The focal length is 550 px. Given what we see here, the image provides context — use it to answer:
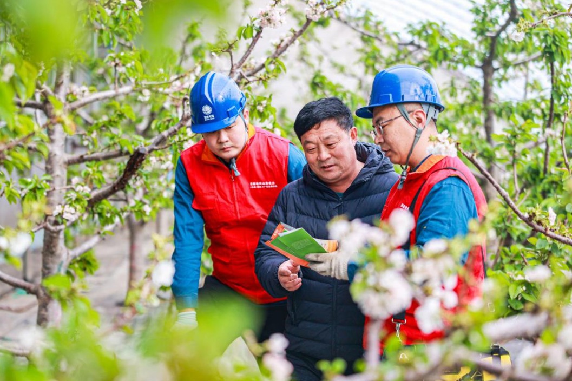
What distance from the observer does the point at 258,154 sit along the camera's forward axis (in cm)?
300

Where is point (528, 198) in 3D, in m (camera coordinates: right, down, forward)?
(1.72, 0.06, 3.91)

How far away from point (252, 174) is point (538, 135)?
2.61 metres

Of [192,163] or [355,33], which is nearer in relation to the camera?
[192,163]

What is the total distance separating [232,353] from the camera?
1.03 meters

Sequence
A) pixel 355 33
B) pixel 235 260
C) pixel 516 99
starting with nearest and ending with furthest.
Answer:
pixel 235 260 → pixel 516 99 → pixel 355 33

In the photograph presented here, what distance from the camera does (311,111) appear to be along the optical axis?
2521 millimetres

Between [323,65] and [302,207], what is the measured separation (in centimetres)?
1135

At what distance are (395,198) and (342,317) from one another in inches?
24.0

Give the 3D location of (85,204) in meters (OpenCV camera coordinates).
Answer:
(-1.34, 0.09, 3.68)

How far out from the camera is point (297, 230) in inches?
80.1

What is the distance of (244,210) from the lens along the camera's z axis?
9.57 feet

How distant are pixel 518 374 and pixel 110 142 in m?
3.83

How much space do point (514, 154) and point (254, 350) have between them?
10.2ft

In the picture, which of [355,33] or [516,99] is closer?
[516,99]

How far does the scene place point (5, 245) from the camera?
1.26m

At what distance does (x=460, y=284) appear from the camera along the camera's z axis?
186 centimetres

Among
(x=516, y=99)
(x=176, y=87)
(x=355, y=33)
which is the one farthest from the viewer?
(x=355, y=33)

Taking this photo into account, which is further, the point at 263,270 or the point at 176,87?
the point at 176,87

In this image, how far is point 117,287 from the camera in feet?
30.5

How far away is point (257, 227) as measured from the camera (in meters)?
2.96

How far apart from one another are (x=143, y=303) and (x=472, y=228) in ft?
2.26

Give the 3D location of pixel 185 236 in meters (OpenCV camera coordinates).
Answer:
(-0.55, 0.25, 3.02)
